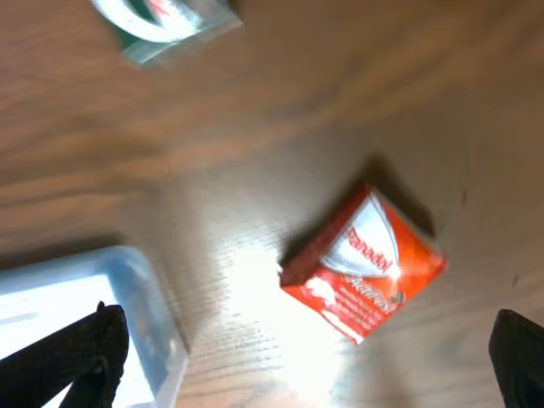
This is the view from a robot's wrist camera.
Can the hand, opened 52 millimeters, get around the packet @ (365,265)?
no
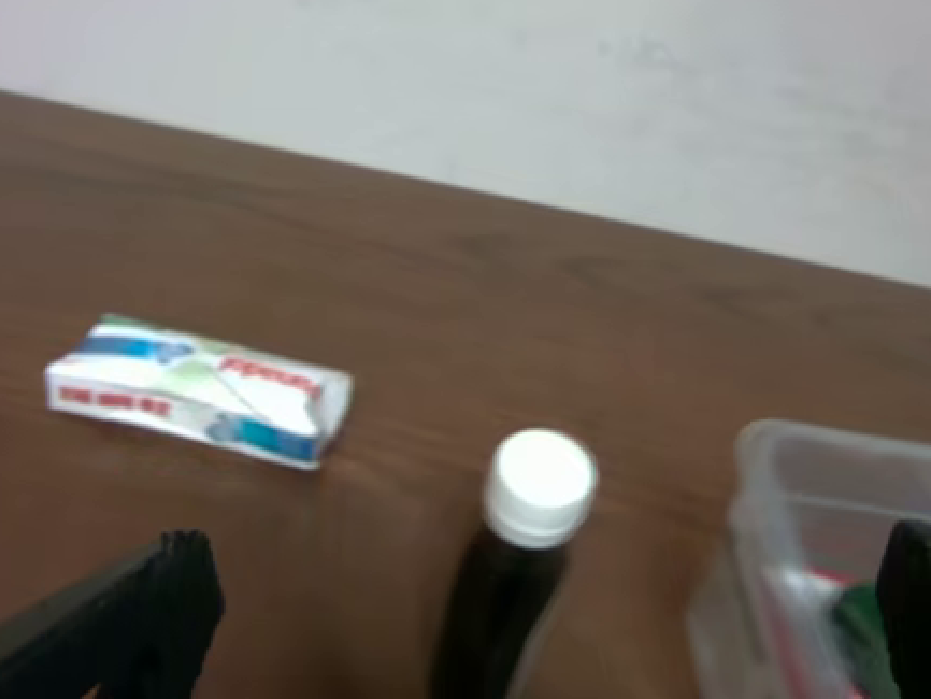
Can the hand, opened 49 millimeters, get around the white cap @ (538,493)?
yes
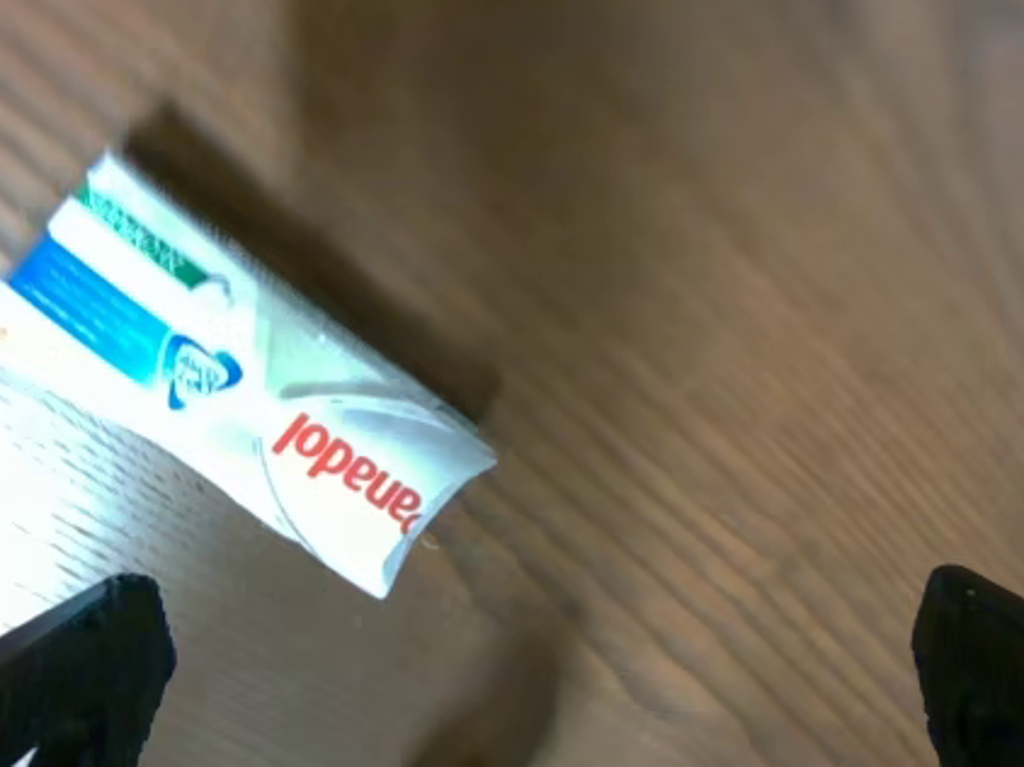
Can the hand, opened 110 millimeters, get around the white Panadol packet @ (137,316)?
yes
